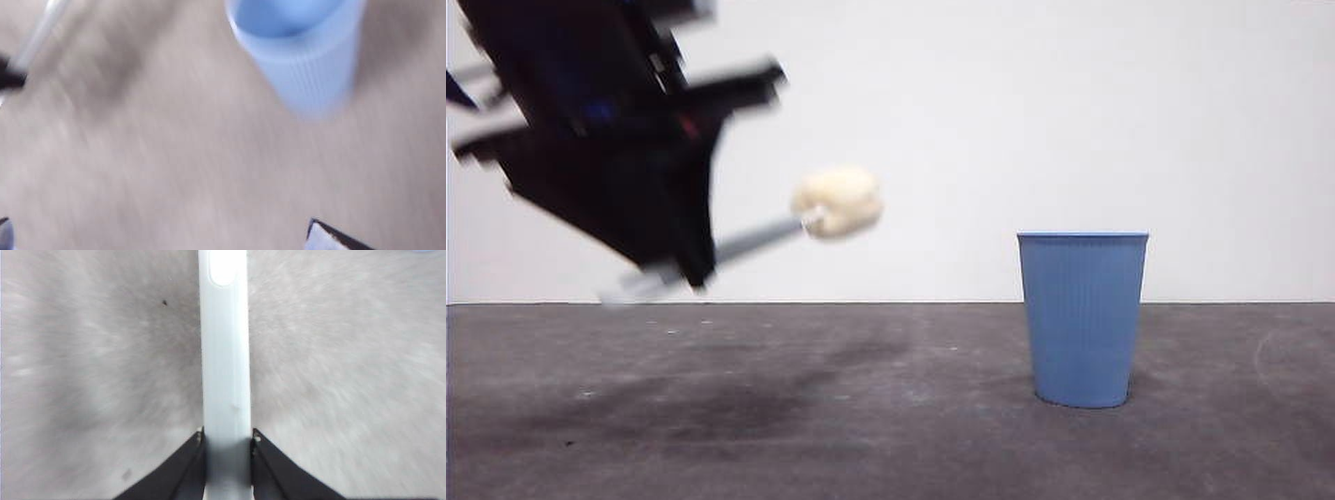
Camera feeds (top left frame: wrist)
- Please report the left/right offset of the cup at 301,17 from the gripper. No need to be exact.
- right by 10 centimeters
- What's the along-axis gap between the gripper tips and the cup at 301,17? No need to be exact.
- 22 centimeters
